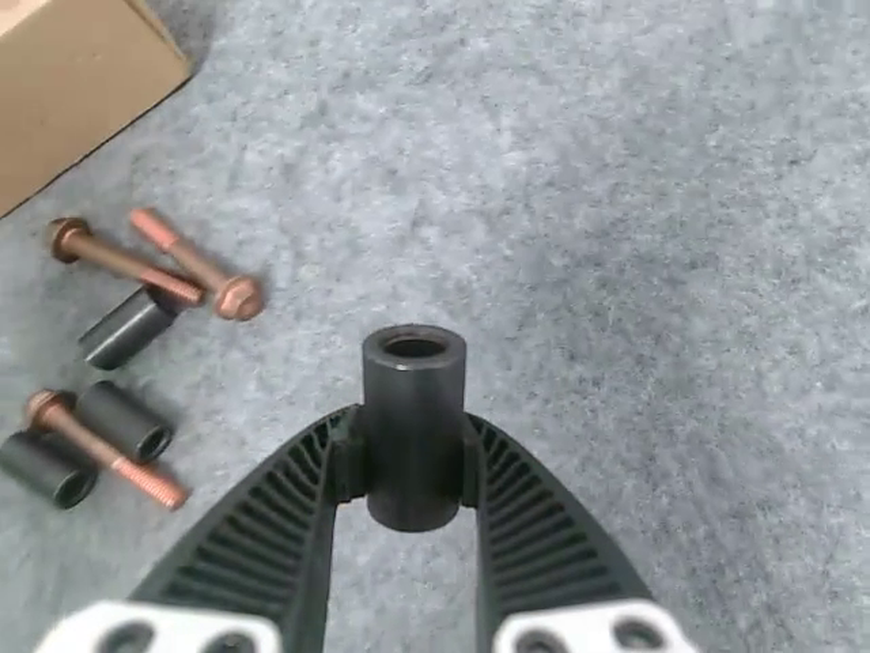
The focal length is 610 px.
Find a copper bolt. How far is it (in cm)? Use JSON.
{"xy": [46, 411], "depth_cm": 24.4}
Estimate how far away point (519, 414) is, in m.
0.230
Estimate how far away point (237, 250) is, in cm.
26.2
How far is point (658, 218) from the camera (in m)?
0.240
